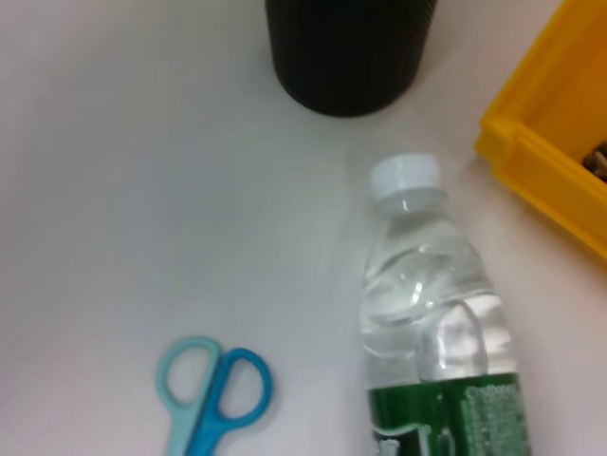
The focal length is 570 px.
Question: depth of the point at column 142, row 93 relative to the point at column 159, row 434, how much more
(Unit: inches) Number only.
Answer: 2.0

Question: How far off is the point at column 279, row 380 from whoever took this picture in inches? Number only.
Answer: 10.3

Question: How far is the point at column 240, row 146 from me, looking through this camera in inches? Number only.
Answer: 11.6

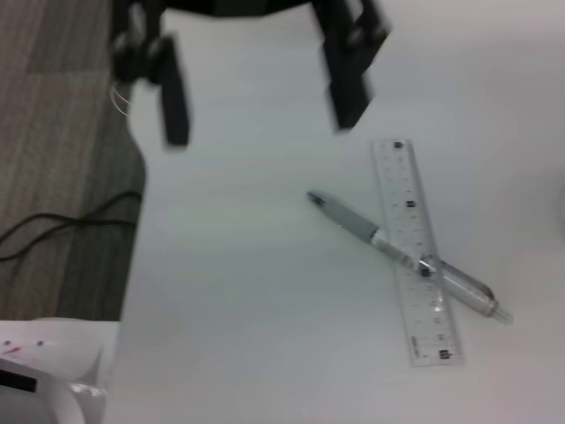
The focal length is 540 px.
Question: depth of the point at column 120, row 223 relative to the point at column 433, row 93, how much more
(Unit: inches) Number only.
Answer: 33.1

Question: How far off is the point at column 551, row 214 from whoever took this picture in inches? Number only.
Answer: 13.6

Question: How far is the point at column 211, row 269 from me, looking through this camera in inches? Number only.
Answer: 14.1

